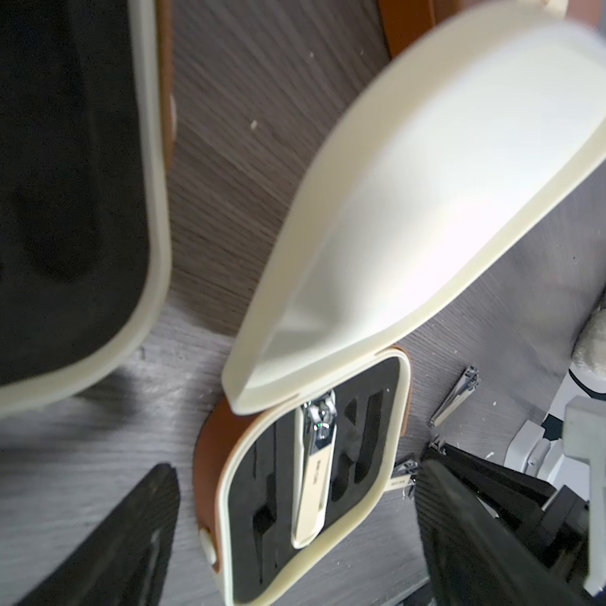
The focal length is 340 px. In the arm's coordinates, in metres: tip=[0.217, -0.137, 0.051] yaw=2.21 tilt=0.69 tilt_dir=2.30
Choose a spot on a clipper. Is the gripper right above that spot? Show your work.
Clipper: pixel (316, 471)
Going straight down, the gripper lands at: (248, 438)
Error right in the image: about 0.032 m
Error up in the image: about -0.036 m
Image right, in the arm's axes = (cos(yaw), sin(yaw)) = (cos(2.21), sin(2.21)) = (-0.597, 0.803)
Image up, in the arm's axes = (-sin(yaw), cos(yaw)) = (-0.803, -0.597)
Move = error right * image right + error up * image up = 0.032 * (-0.597, 0.803) + (-0.036) * (-0.803, -0.597) = (0.010, 0.047) m
Target = tip + move = (0.217, -0.137) + (0.010, 0.047) = (0.227, -0.090) m
Distance to move = sqrt(0.010^2 + 0.047^2) = 0.048 m
Lined up (within 0.02 m)? 0.048 >= 0.02, so no
